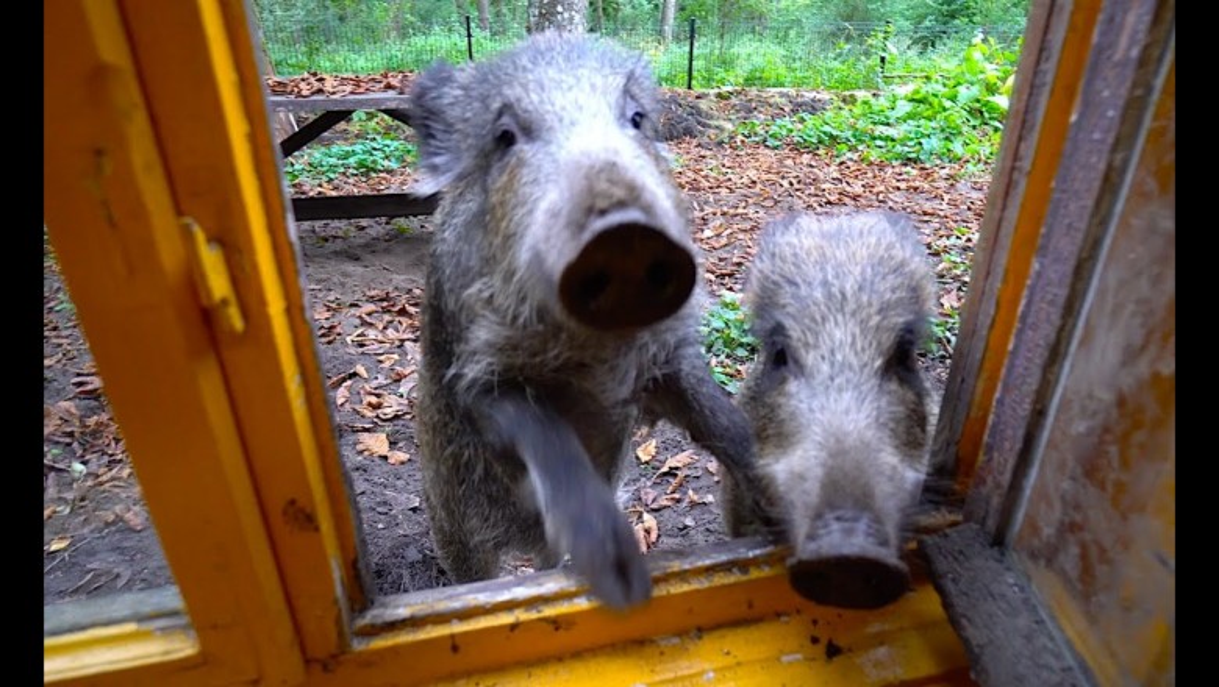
**I'm wondering whether the metal window latch is less wide than 1cm. True or false?**
False.

**Depth comparison between the young wild boar at 840,397 and the metal window latch: which is farther? Reply in plain English.**
I'd go with the young wild boar.

